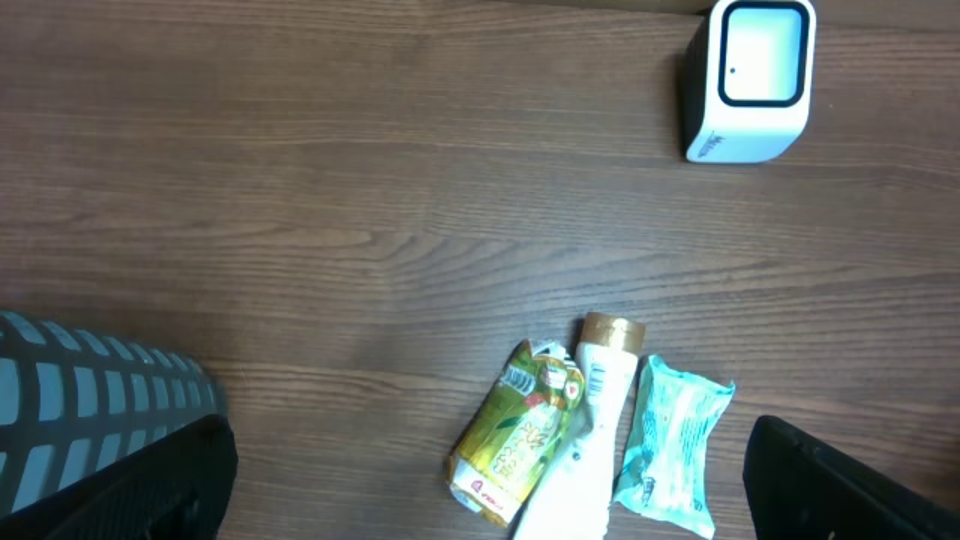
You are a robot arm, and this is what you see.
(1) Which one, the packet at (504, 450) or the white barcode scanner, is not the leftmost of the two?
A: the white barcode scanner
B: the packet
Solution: A
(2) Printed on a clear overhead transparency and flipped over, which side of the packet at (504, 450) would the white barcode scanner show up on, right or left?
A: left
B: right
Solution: A
